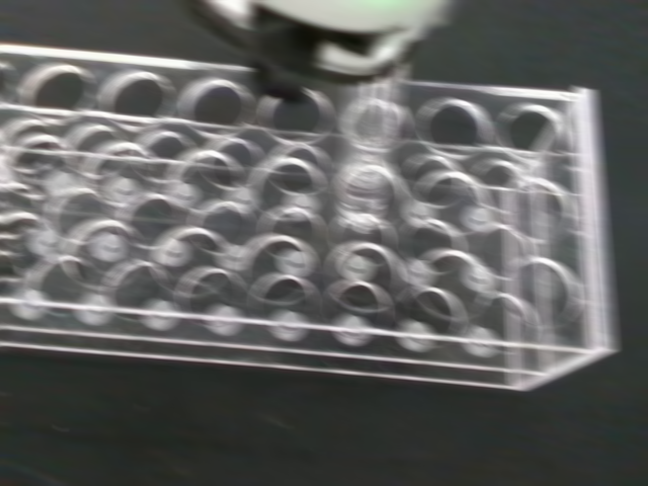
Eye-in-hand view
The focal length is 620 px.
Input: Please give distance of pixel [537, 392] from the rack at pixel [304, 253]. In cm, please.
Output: Approximately 10.2 cm.
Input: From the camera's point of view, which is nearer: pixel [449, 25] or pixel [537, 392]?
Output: Pixel [537, 392].
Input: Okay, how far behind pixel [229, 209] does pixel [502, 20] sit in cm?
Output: Approximately 4.2 cm.
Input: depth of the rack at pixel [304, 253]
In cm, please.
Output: Approximately 24.4 cm.
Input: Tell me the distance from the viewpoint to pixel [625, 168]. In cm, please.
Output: Approximately 26.6 cm.
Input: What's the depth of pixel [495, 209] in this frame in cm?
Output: Approximately 25.2 cm.
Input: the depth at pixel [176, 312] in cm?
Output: Approximately 23.0 cm.
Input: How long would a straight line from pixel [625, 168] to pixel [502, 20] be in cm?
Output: Approximately 8.9 cm.
